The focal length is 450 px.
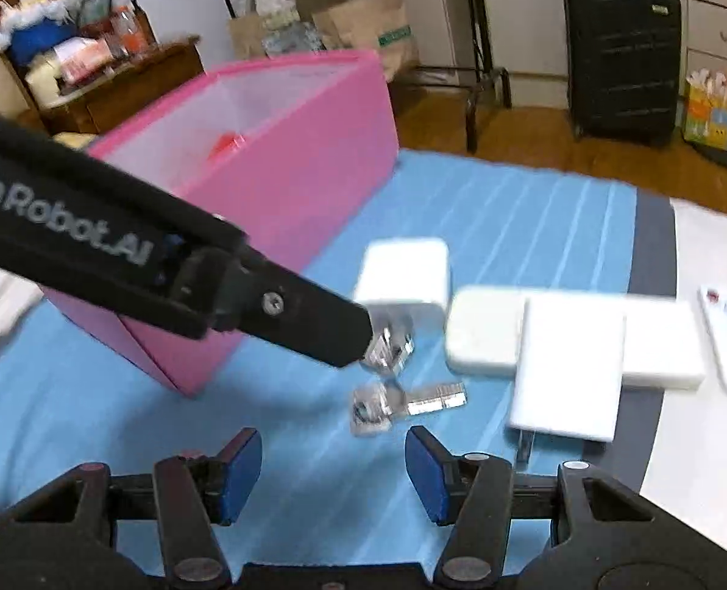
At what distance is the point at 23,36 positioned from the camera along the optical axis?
78.3 cm

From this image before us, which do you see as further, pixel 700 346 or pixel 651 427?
pixel 700 346

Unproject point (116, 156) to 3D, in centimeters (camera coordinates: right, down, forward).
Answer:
(-22.8, -13.6, 36.9)

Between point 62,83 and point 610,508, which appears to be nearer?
point 610,508

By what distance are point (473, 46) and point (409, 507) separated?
181.8cm

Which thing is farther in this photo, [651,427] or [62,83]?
[62,83]

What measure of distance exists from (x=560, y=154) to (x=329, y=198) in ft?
3.683

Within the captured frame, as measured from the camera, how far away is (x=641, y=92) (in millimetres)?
1062

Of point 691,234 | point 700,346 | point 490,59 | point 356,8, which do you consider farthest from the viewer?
point 490,59

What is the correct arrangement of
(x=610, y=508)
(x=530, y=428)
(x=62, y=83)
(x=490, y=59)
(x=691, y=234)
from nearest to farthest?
(x=610, y=508) < (x=530, y=428) < (x=691, y=234) < (x=62, y=83) < (x=490, y=59)

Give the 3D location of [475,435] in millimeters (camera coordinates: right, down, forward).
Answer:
(54, 66, 205)

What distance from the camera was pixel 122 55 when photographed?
964mm

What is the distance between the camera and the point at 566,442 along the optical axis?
0.189 m

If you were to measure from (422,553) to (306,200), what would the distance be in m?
0.234

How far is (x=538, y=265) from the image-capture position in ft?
0.922

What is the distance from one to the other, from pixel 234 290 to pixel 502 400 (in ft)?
0.526

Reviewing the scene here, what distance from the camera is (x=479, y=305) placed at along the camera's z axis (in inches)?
9.60

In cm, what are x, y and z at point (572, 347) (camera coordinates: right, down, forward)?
(9.1, 2.1, 18.2)

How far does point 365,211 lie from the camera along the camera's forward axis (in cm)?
36.9

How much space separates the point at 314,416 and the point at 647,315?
0.189 meters

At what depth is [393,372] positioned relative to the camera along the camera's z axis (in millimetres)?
243

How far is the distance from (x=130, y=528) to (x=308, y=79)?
38.5 cm

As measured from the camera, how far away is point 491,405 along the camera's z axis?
216mm
